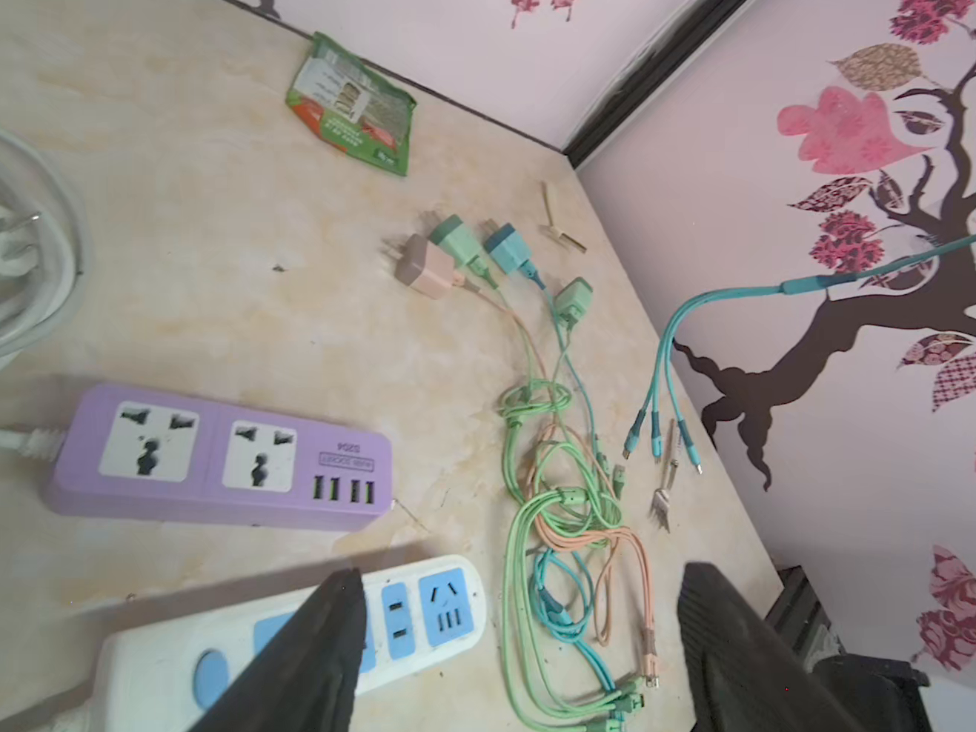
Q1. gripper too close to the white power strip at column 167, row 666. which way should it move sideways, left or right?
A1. right

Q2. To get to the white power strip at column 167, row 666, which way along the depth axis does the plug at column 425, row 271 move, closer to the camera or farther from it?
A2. closer

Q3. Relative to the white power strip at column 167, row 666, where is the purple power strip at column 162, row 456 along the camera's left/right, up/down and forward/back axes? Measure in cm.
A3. 2.6 cm left / 7.1 cm up / 3.3 cm forward

